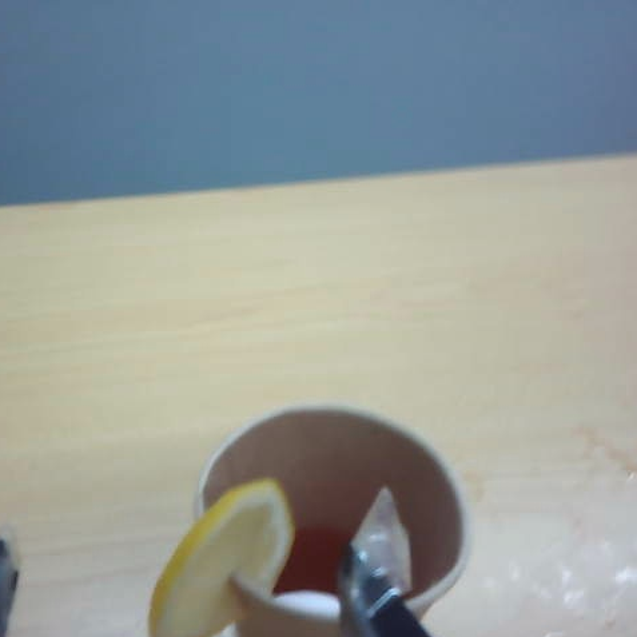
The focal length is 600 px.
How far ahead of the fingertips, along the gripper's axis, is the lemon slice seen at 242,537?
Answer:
Around 4.0 centimeters forward.
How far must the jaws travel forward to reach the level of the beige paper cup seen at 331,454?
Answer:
It's 9.3 centimeters.
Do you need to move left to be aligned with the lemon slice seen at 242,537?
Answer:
no
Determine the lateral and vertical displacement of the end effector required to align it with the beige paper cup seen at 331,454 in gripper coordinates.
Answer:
It's 4.2 centimeters to the right and 5.9 centimeters down in the gripper's frame.
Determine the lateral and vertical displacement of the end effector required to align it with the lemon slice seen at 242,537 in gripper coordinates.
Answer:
The alignment correction needed for the lemon slice seen at 242,537 in the end effector's frame is 1.1 centimeters to the right and 3.9 centimeters down.
